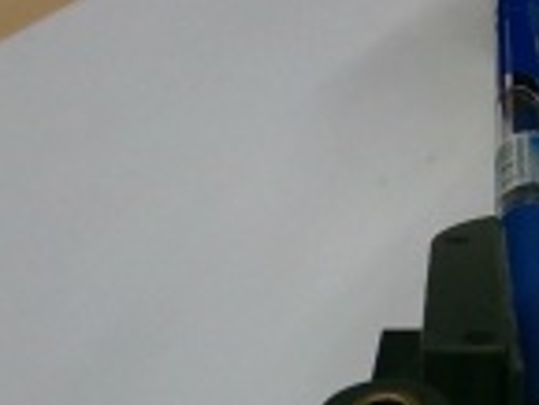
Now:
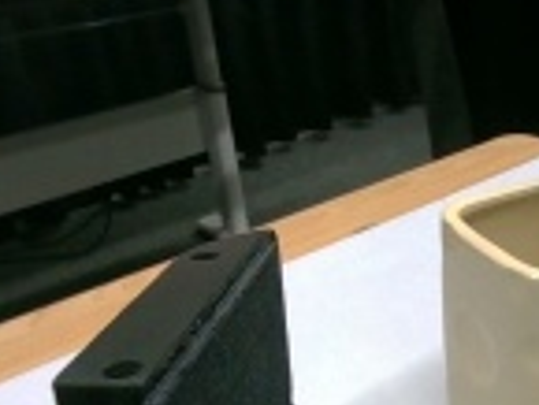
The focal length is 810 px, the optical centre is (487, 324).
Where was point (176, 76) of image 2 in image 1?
out of view
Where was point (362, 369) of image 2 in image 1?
[375, 12]
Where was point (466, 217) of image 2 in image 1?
out of view
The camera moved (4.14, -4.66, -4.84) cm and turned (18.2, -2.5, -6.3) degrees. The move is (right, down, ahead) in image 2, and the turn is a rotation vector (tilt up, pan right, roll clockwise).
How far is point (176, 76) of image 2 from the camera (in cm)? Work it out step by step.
In image 1: out of view, so can't triangulate
Depth by eye ≈ 207.2 cm
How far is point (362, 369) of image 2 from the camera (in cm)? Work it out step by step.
In image 1: (375, 12)
Lens distortion: small
Corrected for the turn = (375, 12) rotated by (-18.2, 2.5, 6.3) degrees = (436, 276)
Parallax in y = 276 - 369 = -93 px
Pixels from centre = 276 - 324 = -48 px
Depth = (focal length · move down - pixels from centre · move ahead) / parallax = (810 · (-4.66) - (-48) · (-4.84)) / (-93) = (-3774.6 - 232.32) / (-93) = -4006.92 / (-93) = 43.1 cm
